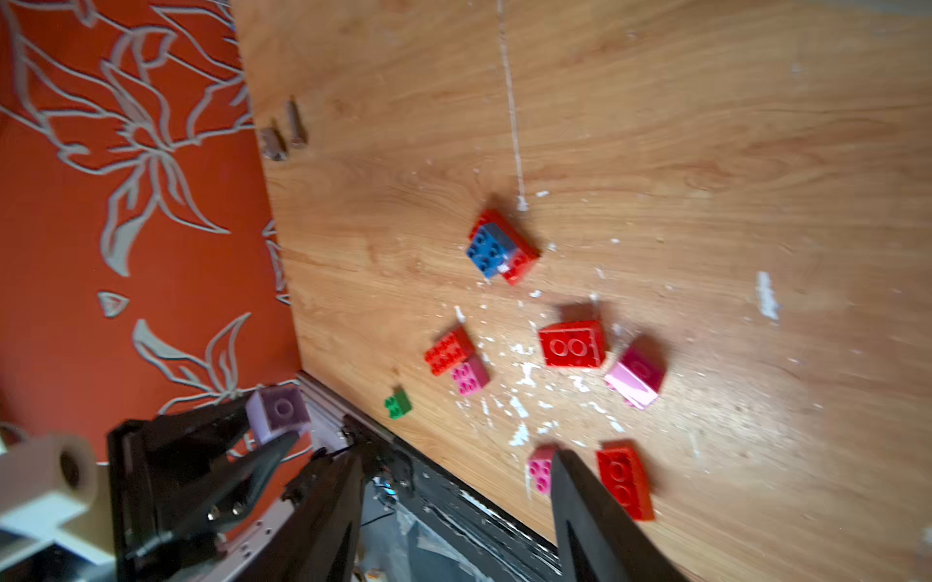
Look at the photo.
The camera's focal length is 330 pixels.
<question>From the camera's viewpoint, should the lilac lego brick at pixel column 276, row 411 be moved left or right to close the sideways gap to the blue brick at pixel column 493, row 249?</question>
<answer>right</answer>
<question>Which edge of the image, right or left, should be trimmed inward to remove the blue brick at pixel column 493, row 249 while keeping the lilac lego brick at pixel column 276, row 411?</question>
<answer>right</answer>
